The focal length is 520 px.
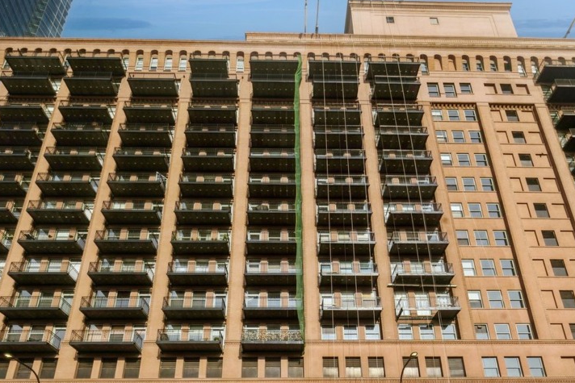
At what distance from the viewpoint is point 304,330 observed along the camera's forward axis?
40093 mm

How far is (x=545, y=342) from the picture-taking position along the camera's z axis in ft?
129

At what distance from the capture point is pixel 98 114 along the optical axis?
5142cm

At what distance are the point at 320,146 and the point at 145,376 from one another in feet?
84.6

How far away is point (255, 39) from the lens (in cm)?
5939

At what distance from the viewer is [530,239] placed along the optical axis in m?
45.2

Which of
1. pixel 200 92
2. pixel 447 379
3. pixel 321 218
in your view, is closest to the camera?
pixel 447 379

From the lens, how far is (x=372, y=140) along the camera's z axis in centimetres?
5108

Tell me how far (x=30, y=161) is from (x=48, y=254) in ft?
33.3

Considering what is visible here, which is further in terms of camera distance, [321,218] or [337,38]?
[337,38]

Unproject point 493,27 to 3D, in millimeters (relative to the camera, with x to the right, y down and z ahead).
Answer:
(24481, -19443, 61760)

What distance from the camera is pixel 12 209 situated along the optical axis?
155ft

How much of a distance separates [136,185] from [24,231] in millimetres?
10052

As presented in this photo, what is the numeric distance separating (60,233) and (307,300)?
22.6 metres

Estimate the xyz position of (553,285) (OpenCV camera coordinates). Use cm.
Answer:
(2206, 783, 4273)

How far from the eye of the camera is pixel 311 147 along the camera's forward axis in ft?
166

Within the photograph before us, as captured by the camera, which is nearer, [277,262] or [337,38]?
[277,262]

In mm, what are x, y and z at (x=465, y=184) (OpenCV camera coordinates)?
(16717, -680, 48676)

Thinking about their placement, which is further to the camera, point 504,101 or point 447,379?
point 504,101

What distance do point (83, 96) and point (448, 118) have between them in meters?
37.6

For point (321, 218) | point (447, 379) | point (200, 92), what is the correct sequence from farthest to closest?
point (200, 92) > point (321, 218) > point (447, 379)

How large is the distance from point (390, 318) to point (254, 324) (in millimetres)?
10708

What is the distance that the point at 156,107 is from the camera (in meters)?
51.0
